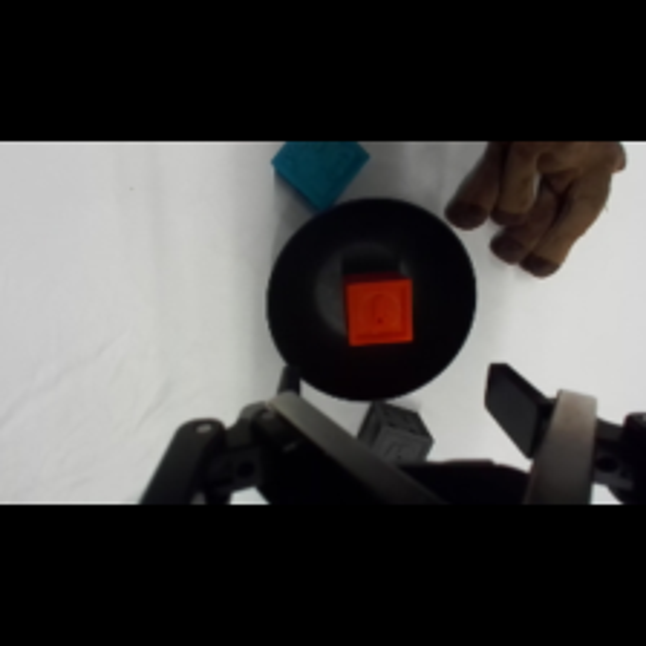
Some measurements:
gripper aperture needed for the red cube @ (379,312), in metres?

approx. 0.056 metres

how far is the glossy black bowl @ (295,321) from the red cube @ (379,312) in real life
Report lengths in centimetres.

approx. 8.0 centimetres

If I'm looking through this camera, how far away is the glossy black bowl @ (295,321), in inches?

approx. 13.1 inches

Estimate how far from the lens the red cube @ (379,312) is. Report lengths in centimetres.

approx. 30.6 centimetres

